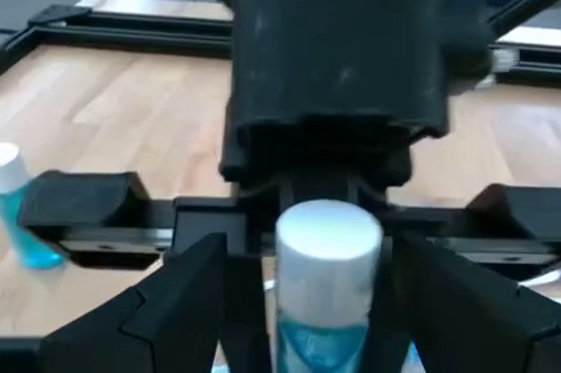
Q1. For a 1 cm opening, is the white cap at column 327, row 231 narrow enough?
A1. no

